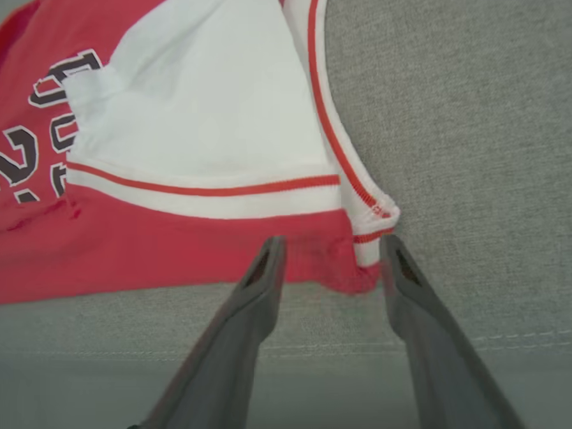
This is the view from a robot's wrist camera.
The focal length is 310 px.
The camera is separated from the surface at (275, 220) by 14.0 cm.
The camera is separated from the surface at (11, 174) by 23.8 cm.
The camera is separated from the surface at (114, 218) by 18.8 cm.
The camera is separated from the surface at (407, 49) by 12.8 cm.
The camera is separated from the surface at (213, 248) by 16.5 cm.
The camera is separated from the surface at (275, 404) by 16.1 cm.
